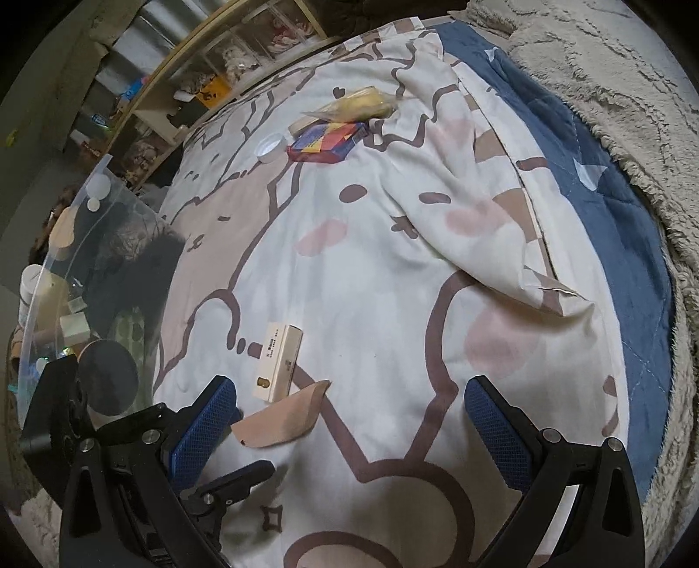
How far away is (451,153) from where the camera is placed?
0.176 metres

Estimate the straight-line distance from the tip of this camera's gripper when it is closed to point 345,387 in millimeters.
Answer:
40

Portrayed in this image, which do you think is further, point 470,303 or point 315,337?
point 315,337

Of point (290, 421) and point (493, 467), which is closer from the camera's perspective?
point (493, 467)

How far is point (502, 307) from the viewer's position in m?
0.133

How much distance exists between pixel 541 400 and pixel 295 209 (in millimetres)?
254

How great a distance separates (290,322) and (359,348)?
0.062 metres

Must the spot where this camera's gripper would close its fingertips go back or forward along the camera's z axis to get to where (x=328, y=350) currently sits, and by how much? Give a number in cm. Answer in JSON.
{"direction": "forward", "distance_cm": 5.0}

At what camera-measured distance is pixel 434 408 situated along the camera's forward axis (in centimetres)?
13.7

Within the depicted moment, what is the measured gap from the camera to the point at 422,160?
192mm

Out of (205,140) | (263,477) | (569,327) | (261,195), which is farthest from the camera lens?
(205,140)

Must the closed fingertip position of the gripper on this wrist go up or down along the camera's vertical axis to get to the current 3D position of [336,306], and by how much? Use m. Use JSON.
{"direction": "up", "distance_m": 0.033}

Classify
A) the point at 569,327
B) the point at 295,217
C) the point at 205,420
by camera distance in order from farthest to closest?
the point at 295,217 > the point at 569,327 > the point at 205,420

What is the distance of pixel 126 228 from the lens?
267 mm

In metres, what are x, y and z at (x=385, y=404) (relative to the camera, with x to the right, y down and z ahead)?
(0.020, 0.060, 0.150)

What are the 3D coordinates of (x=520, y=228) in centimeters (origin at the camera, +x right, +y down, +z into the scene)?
(9.1, -4.0, 12.2)

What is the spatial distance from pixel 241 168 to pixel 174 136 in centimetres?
76.0

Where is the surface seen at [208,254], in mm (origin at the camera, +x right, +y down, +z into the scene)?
(-182, -60, 306)

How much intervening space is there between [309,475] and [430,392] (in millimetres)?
98

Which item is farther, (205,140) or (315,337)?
(205,140)

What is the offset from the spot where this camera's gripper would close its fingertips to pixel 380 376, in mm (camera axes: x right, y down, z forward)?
(16, 9, 29)

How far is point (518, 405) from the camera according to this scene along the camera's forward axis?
0.109m

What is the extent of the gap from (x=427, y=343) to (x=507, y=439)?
0.085 m

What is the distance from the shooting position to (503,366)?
0.402 feet

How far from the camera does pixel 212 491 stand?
0.374 feet

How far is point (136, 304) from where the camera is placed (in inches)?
10.98

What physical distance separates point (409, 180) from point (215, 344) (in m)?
0.225
